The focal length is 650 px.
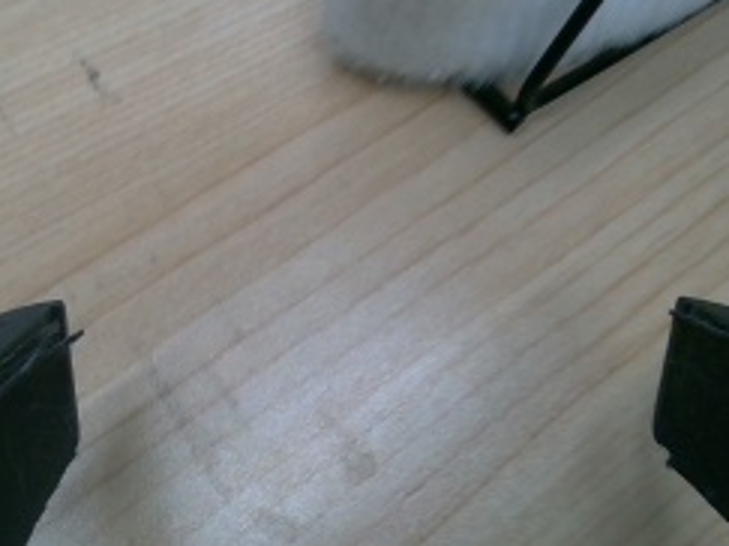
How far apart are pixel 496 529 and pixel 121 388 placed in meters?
0.07

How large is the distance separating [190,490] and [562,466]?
0.06 m

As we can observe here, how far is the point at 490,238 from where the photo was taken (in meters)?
0.13

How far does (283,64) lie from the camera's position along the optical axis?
14.5 centimetres

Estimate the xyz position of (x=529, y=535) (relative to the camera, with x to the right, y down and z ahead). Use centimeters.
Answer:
(2.6, 4.1, 10.5)

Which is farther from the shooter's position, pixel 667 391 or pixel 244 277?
pixel 244 277

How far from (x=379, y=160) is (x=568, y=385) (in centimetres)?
5.7

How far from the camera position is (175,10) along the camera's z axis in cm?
15.1

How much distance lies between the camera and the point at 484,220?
130 mm

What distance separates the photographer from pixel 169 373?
0.11 metres

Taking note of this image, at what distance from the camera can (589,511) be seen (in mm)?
107

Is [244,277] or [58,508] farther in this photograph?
[244,277]

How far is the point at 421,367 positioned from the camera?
0.12 metres

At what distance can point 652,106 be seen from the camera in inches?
5.71

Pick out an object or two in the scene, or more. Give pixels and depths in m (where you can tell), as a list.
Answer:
- white fluffy hat [499, 1]: 0.122 m
- black wire rack [535, 79]

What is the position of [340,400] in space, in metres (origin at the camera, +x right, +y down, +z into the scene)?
(-0.004, 0.022, 0.112)

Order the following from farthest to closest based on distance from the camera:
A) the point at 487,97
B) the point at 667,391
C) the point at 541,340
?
the point at 487,97 > the point at 541,340 > the point at 667,391

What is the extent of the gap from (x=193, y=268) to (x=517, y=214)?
0.06 meters
